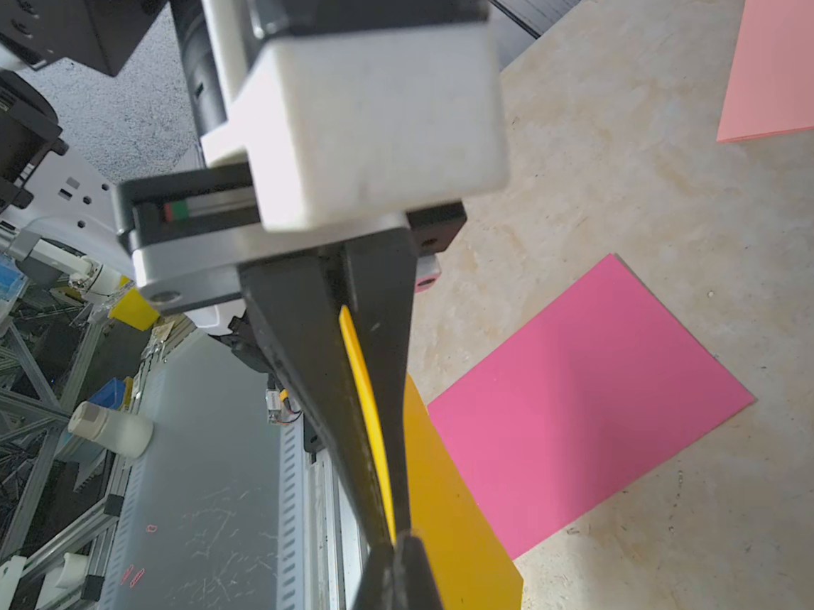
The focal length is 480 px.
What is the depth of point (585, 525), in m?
0.316
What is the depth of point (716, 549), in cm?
26.8
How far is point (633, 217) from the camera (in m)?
0.399
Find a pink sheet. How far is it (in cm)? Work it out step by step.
Location: (599, 390)
Endpoints: (526, 324), (633, 479)
Size in the image = √((633 - 526)² + (479 - 324)²) = 188 px
True size ≈ 13.7 cm
Distance from the camera = focal length · true size / size in the image = 480 · 13.7 / 188 = 35.0 cm
